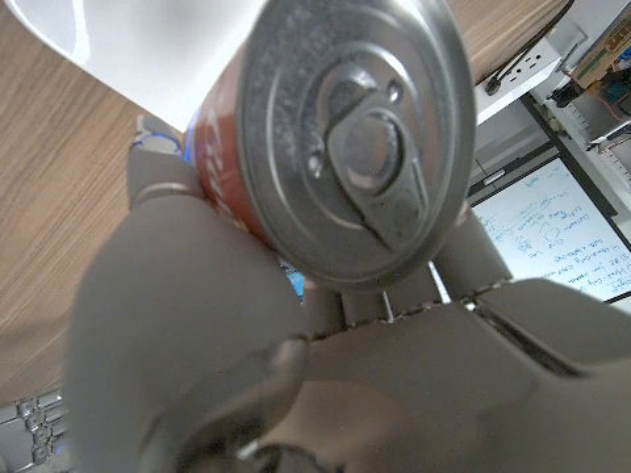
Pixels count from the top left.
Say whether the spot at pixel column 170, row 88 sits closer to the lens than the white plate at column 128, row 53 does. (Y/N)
N
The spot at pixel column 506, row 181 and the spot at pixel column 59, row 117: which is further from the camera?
The more distant is the spot at pixel column 506, row 181.
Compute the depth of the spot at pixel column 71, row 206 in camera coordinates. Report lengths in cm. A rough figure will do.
29 cm from the camera.
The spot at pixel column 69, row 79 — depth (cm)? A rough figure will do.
Maybe 19 cm.
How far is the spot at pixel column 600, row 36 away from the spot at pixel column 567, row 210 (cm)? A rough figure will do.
Looks like 82 cm.
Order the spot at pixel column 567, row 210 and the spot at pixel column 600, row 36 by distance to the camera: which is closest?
That would be the spot at pixel column 600, row 36.
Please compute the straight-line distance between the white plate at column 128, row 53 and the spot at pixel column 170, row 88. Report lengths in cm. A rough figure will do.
4 cm
